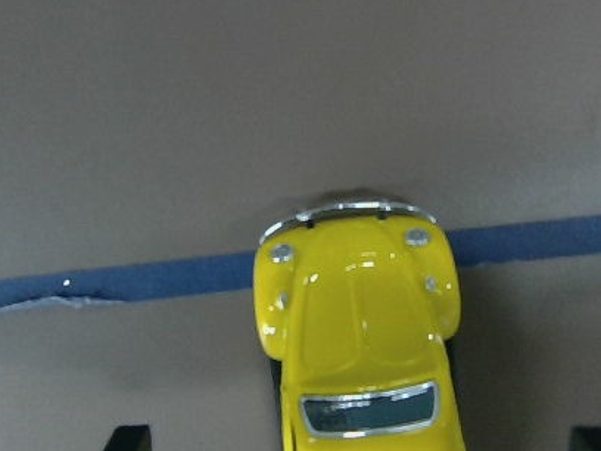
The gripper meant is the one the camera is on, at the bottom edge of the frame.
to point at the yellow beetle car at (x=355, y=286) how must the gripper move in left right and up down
left by 0.0 inches, then up by 1.5 inches

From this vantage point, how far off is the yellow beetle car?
6.0 inches

